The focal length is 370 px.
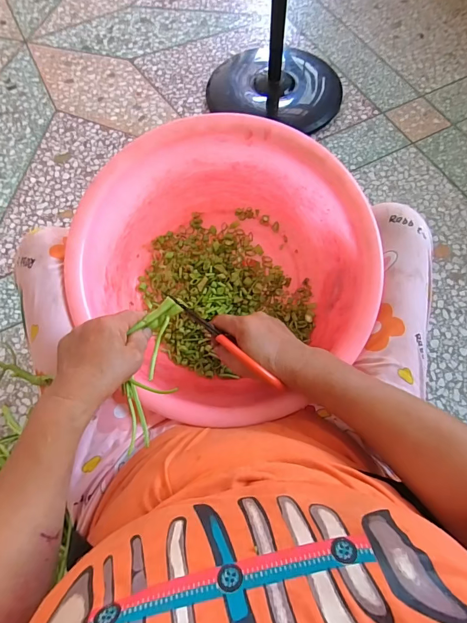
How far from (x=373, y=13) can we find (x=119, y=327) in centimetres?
160.6

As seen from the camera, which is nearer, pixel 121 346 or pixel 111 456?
pixel 121 346

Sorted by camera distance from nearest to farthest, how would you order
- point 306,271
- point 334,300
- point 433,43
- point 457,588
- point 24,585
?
1. point 457,588
2. point 24,585
3. point 334,300
4. point 306,271
5. point 433,43

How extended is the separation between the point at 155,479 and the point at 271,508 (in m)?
0.134

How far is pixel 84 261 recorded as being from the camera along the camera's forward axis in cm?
43.9

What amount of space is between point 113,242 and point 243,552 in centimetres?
40.2

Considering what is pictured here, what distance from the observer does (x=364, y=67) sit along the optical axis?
1.236 meters

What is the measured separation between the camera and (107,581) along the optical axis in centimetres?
20.7

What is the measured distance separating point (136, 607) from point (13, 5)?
6.990 ft

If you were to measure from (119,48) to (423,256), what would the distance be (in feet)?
4.732

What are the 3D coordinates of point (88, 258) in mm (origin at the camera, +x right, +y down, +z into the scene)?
(-176, -64, 444)

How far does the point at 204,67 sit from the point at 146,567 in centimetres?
146.7

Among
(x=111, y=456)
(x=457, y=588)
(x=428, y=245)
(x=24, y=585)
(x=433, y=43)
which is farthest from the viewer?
(x=433, y=43)

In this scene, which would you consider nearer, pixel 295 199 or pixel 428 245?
pixel 428 245

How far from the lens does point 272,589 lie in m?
0.189

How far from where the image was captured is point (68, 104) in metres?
1.245

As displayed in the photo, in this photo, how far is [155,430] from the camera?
0.418 metres

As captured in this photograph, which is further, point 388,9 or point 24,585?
point 388,9

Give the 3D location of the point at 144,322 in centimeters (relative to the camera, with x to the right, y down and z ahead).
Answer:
(-10.1, 1.2, 41.4)

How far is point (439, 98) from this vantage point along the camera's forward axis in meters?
1.151

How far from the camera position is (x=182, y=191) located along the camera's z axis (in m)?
0.538

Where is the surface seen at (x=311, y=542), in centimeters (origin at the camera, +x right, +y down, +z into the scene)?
(4.4, 12.9, 20.5)

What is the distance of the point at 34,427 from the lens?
1.032ft
